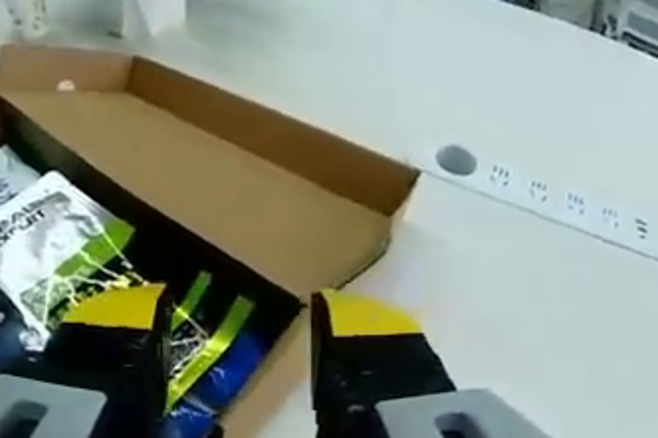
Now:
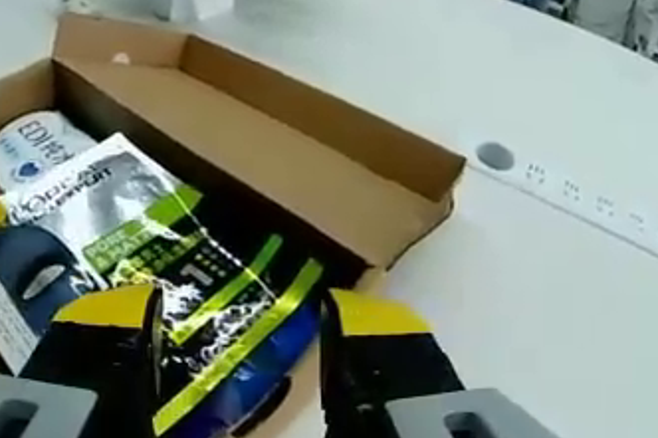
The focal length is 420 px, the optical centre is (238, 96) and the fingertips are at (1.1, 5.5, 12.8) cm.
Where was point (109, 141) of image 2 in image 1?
[45, 179]
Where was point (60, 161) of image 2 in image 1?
[4, 200]
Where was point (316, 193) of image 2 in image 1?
[258, 219]
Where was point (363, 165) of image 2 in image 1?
[315, 183]
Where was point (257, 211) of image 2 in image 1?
[185, 248]
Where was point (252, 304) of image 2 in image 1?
[184, 343]
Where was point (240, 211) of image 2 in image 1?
[169, 248]
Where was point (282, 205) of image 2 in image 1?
[208, 240]
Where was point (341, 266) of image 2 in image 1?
[274, 303]
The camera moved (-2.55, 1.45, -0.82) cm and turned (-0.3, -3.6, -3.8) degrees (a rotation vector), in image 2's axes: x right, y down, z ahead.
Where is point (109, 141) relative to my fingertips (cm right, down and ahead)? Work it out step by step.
In image 1: (45, 179)
Lens distortion: too large to triangulate
Depth: about 26.4 cm
Right of the camera: about -8.4 cm
Down from the camera: about 3.0 cm
From the fingertips = (right, down, depth) - fingertips = (-8.4, 3.0, 26.4) - (1.1, 5.5, 12.8) = (-9.5, -2.5, 13.6) cm
Would the fingertips close on that exact spot? no
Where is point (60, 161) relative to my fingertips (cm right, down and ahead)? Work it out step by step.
In image 1: (4, 200)
Lens distortion: too large to triangulate
Depth: about 25.0 cm
Right of the camera: about -11.4 cm
Down from the camera: about 4.2 cm
From the fingertips = (right, down, depth) - fingertips = (-11.4, 4.2, 25.0) - (1.1, 5.5, 12.8) = (-12.5, -1.3, 12.2) cm
Would the fingertips close on that exact spot? no
